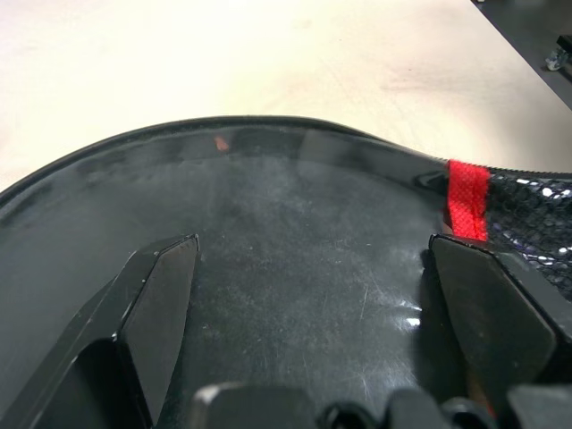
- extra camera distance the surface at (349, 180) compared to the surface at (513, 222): 0.023 meters
